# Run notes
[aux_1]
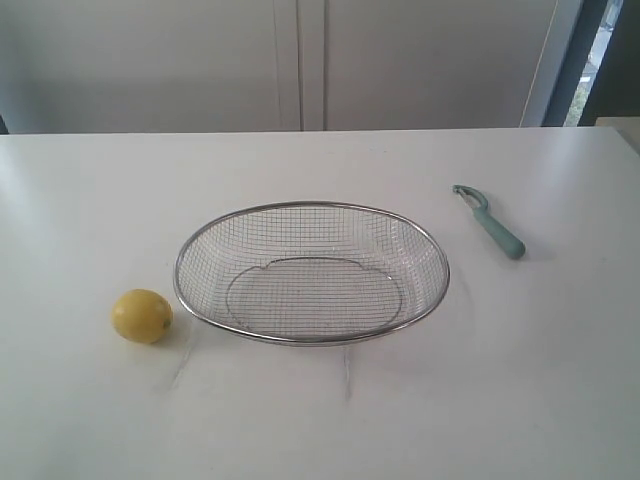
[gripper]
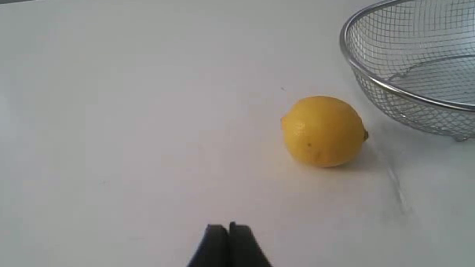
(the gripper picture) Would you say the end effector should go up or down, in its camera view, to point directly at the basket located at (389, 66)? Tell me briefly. Up, in the camera frame.
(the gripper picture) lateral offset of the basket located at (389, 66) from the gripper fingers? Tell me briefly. About 6.8 inches to the right.
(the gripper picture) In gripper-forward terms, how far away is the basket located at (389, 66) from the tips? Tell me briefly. 12.2 inches.
